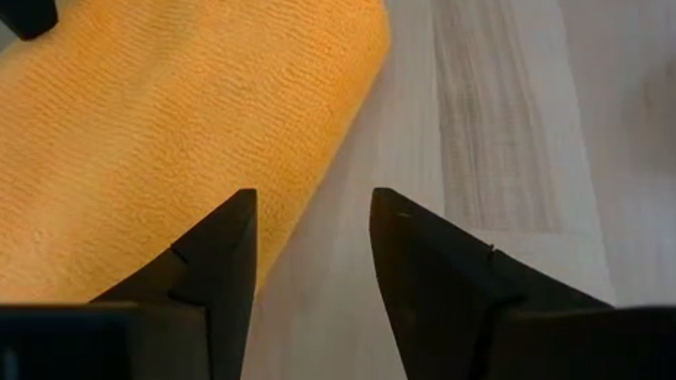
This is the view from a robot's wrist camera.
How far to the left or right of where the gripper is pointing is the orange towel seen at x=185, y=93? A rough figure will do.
4 centimeters to the left to line up with the orange towel seen at x=185, y=93.
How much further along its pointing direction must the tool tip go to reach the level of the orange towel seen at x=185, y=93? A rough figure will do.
Roughly 4 centimeters ahead of the tips.
